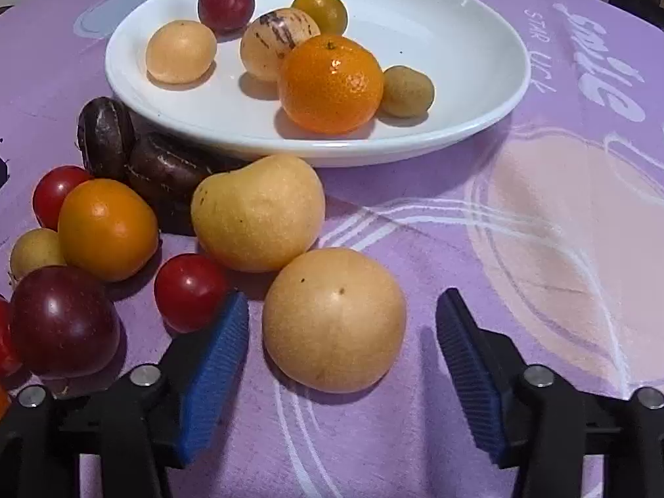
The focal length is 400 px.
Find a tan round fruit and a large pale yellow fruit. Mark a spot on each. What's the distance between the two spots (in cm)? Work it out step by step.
Tan round fruit: pixel (333, 309), depth ~ 10.8 cm
Large pale yellow fruit: pixel (257, 217), depth ~ 11.9 cm
Gap across the image ~ 3.4 cm
Depth gap = 11.9 - 10.8 = 1.1 cm
Total distance = sqrt(gap across the image**2 + depth gap**2) = sqrt(3.4**2 + 1.1**2) = 3.6 cm
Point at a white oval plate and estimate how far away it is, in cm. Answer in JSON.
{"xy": [414, 21], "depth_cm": 28.5}
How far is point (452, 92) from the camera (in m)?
0.223
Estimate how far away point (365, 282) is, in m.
0.116
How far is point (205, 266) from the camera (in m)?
0.123
